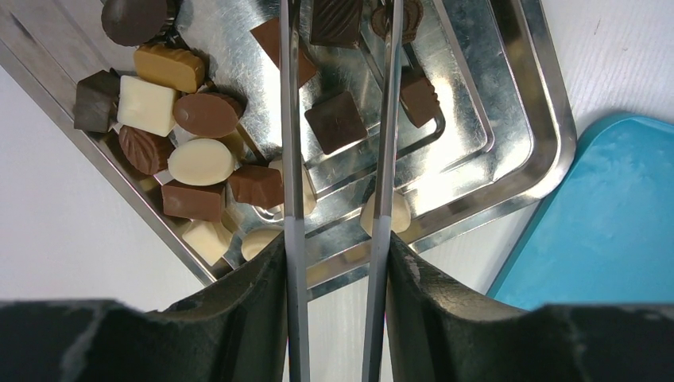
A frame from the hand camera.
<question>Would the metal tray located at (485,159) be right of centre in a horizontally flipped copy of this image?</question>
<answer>no</answer>
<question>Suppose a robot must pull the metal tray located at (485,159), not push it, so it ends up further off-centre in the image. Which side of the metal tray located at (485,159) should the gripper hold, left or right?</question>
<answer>right</answer>
